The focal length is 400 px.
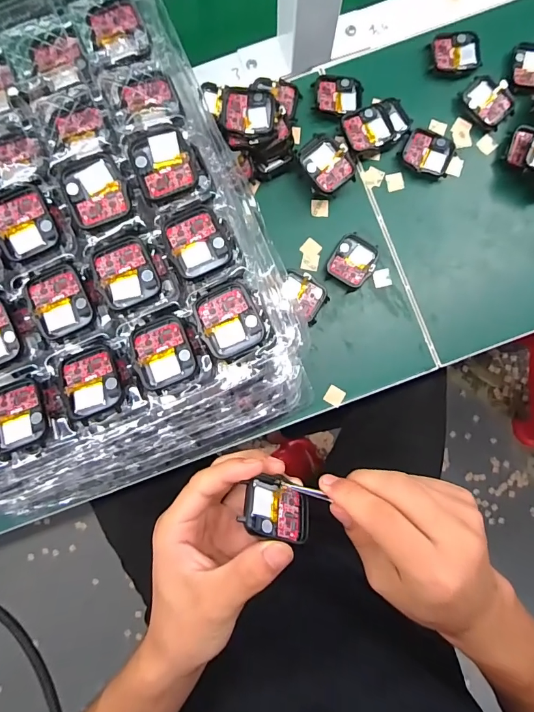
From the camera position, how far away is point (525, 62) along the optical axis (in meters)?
0.370

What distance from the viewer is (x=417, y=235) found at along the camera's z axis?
1.217 feet

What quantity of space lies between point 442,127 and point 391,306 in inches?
6.84

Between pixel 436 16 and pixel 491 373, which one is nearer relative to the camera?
pixel 436 16

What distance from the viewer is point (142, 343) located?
0.260 metres

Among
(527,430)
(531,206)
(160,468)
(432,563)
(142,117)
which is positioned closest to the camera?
(432,563)

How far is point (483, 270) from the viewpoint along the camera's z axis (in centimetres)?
37.1

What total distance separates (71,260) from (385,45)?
349mm

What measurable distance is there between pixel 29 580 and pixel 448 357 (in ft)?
3.778

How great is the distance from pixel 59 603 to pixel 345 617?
966 mm

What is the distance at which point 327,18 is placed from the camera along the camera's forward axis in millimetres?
328

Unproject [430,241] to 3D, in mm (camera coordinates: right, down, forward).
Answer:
(151, -106, 371)

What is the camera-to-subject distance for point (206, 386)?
268 mm

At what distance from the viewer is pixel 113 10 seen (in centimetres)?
27.7

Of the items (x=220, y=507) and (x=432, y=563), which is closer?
(x=432, y=563)

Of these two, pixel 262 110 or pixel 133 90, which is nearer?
pixel 133 90

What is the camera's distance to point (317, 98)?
36.9 centimetres

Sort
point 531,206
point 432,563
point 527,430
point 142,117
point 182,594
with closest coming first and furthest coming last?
1. point 432,563
2. point 182,594
3. point 142,117
4. point 531,206
5. point 527,430

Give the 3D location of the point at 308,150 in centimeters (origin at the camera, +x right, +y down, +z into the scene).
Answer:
(3.6, -17.8, 34.8)

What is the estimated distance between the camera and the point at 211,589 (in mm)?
235

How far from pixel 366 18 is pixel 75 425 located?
440 mm

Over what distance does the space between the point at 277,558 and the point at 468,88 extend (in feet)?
1.401

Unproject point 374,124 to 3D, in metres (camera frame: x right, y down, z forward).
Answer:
(0.096, -0.207, 0.360)
